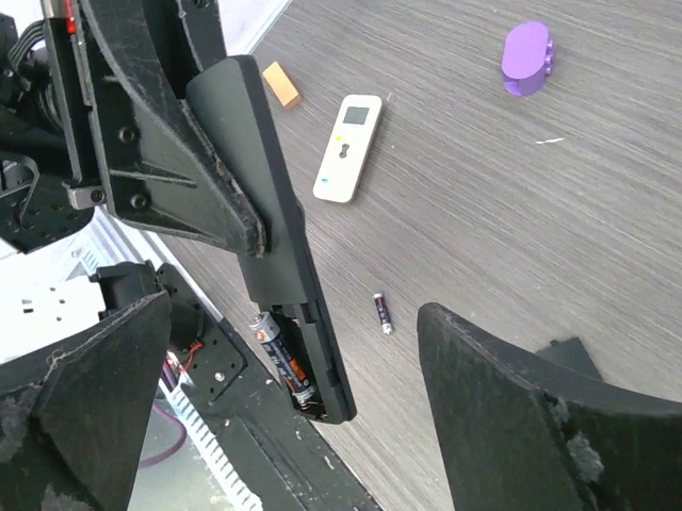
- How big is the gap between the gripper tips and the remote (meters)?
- around 0.413 m
